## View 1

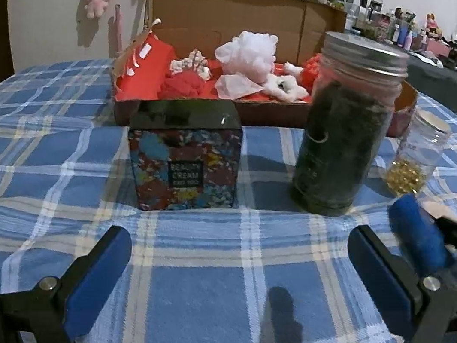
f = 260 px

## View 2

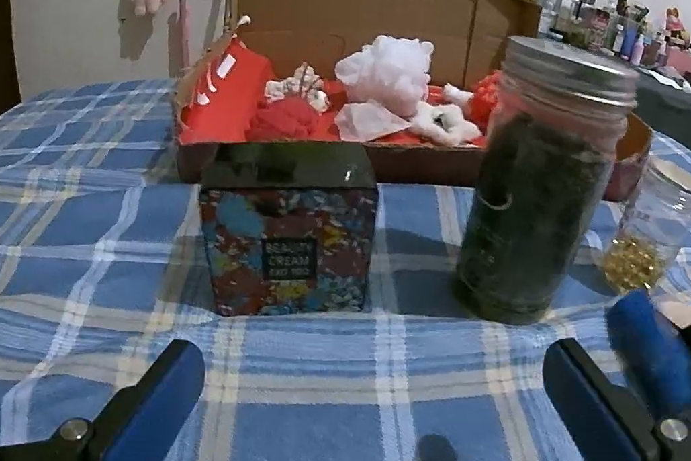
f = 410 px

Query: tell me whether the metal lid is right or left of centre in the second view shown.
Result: right
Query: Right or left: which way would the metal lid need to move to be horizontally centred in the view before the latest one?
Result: left
